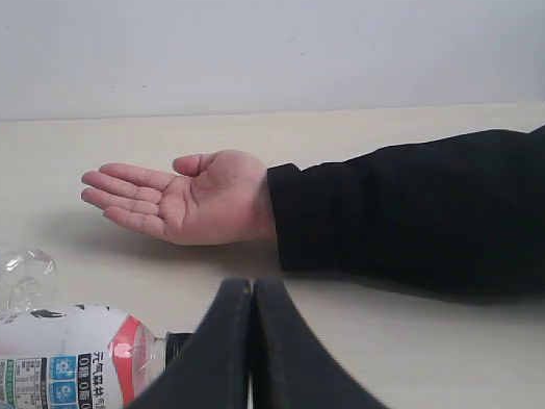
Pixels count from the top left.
Give the horizontal offset in the image from the fingertips to the pink-red bottle located at [22, 369]. A rough figure will do.
Answer: 109 millimeters left
Gripper-frame vertical error to the pink-red bottle located at [22, 369]? A rough figure will do.
Answer: 102 millimeters down
How far forward until the jaws are level with the pink-red bottle located at [22, 369]? A rough figure will do.
Answer: 100 millimeters
